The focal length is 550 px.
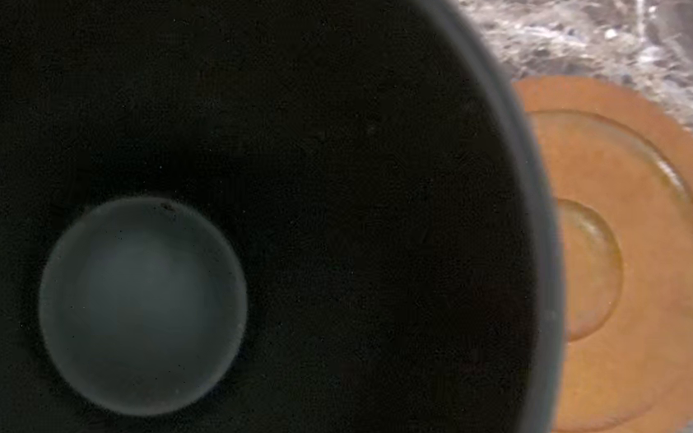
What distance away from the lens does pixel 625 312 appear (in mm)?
198

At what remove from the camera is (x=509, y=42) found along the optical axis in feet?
0.692

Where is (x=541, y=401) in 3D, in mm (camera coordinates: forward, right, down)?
(70, 21, 20)

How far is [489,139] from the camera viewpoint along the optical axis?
76mm

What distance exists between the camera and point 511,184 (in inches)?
2.96

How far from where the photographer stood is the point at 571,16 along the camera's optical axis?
0.219m

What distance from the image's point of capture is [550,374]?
7.1 centimetres

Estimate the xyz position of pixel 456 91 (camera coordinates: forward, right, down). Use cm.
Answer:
(7.7, 1.2, -1.4)

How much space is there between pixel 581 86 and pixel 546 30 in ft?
0.080

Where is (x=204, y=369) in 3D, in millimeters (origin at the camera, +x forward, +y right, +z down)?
(146, -39, 39)

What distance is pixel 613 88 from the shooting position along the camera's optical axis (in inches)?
8.09

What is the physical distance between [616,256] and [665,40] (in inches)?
2.85

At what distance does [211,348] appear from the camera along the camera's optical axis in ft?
0.485

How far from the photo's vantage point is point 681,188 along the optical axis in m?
0.208
